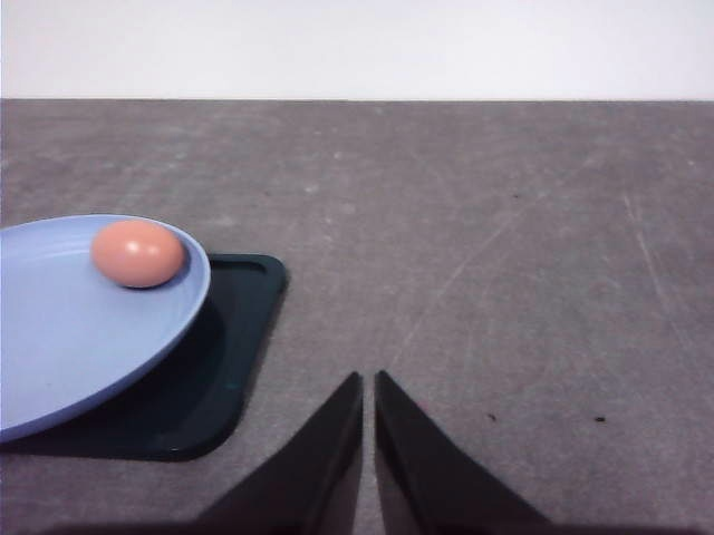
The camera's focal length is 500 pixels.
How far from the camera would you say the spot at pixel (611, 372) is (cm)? The spot at pixel (611, 372) sits about 27.7 centimetres away.
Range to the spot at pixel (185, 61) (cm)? It's roughly 67.8 centimetres from the lens.
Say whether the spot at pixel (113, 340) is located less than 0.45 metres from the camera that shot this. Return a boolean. True
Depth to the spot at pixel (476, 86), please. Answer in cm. About 67.6 centimetres.
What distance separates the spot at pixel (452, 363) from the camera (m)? Looks like 0.284 metres.
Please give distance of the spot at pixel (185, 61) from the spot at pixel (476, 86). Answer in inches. roughly 15.4 inches
